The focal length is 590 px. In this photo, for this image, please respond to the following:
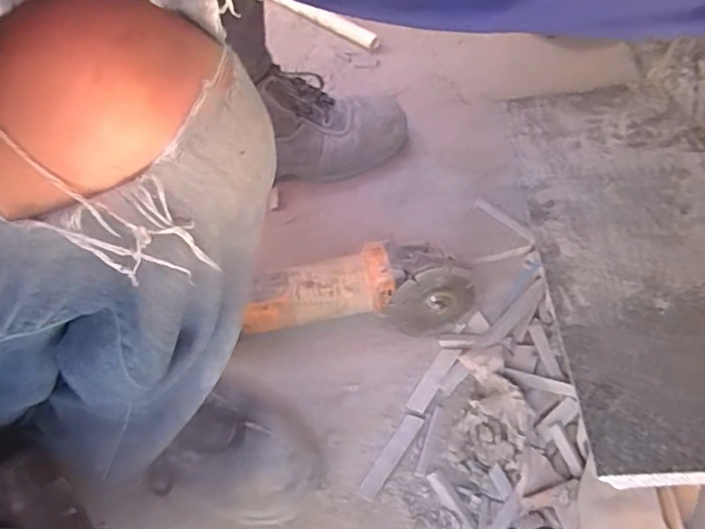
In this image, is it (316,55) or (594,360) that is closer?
(594,360)

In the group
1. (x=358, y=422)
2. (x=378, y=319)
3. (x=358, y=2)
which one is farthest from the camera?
(x=378, y=319)

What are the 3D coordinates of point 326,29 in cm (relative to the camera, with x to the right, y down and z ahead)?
(-4.2, -37.8, 95.0)

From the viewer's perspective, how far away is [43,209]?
0.745ft

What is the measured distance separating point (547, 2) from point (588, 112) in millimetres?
553

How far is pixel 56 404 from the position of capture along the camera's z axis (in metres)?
0.442

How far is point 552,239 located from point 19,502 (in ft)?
1.732

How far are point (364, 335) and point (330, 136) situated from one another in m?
0.263

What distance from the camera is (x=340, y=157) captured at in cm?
76.6

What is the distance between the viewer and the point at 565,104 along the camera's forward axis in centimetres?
81.7

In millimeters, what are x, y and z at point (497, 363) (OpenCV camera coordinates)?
(150, 102, 612)

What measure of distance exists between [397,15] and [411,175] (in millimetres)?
496

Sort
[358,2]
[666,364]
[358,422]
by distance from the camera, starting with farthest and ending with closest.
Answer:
[358,422] > [666,364] > [358,2]

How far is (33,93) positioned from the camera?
20.8 centimetres

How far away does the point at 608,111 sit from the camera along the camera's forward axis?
2.572ft

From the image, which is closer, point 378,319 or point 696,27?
point 696,27

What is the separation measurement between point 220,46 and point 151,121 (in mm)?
53

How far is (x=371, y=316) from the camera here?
689mm

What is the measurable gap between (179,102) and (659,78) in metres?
0.811

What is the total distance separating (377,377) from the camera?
0.651 meters

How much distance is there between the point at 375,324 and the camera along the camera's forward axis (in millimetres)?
685

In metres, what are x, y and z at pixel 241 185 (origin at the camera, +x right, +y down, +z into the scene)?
(-0.048, -0.034, 0.257)

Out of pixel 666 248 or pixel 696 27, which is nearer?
pixel 696 27
